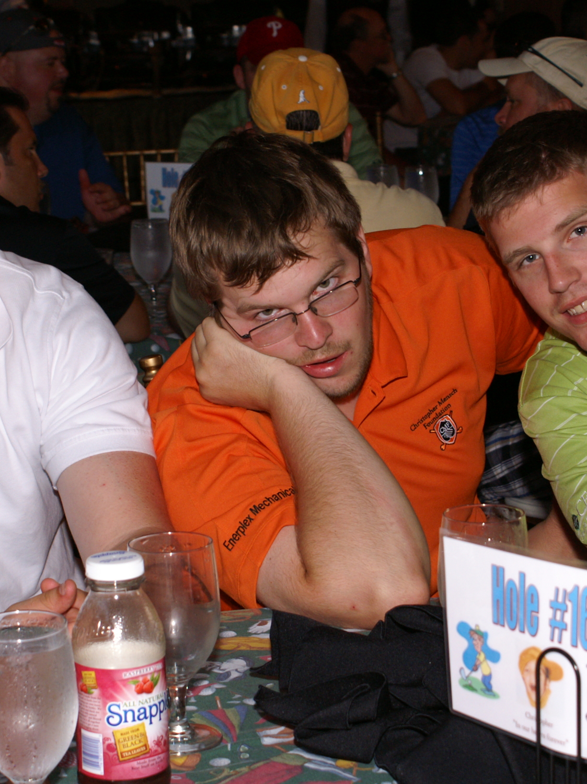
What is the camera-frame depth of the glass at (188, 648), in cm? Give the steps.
Edge pixels: (166, 532), (211, 748)
True size parallel to the image plane ≈ 18.1 cm
Size in pixels = √((211 - 166)² + (748 - 532)²) = 221 px
Focal length ≈ 1880 px
Distance from the camera = focal length × true size / size in pixels = 1880 × 18.1 / 221 = 154.0 cm
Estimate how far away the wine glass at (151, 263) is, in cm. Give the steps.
Edge pixels: (153, 218), (153, 320)
True size parallel to the image plane ≈ 18.5 cm
Size in pixels = 320 - 218 = 102 px
Distance from the camera = focal length × true size / size in pixels = 1880 × 18.5 / 102 = 341.0 cm
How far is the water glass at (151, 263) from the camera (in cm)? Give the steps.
Edge pixels: (153, 219), (153, 320)
True size parallel to the image plane ≈ 18.4 cm
Size in pixels = 320 - 219 = 101 px
Distance from the camera = focal length × true size / size in pixels = 1880 × 18.4 / 101 = 342.5 cm
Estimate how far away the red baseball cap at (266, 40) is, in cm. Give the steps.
Edge pixels: (236, 55), (300, 31)
True size parallel to the image plane ≈ 17.2 cm
Size in pixels = √((300 - 236)² + (55 - 31)²) = 68 px
Distance from the camera = focal length × true size / size in pixels = 1880 × 17.2 / 68 = 475.5 cm
